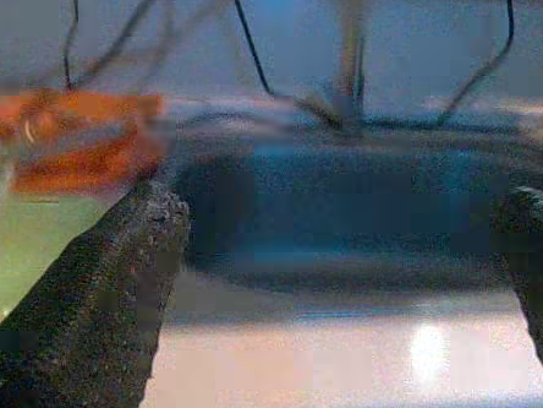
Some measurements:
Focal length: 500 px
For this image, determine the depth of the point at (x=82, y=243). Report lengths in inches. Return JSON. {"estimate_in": 3.1}
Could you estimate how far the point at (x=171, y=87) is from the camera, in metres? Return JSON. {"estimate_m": 0.677}
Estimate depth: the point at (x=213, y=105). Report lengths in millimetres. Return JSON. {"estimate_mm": 690}
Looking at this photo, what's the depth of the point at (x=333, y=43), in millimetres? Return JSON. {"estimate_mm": 662}
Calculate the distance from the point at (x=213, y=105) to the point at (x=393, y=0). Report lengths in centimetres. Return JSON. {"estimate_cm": 28.7}
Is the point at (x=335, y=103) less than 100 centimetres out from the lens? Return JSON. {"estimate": true}
